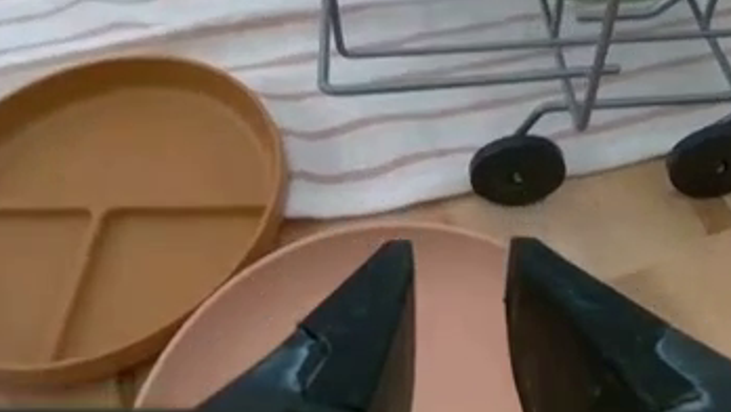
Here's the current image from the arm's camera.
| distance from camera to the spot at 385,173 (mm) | 353 |
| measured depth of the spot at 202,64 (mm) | 375 |
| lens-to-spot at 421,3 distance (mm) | 431 |
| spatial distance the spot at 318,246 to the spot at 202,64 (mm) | 137 |
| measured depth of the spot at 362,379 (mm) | 66 |
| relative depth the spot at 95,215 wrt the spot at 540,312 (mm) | 254 |
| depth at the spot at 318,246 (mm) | 305 |
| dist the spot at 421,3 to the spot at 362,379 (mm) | 395 |
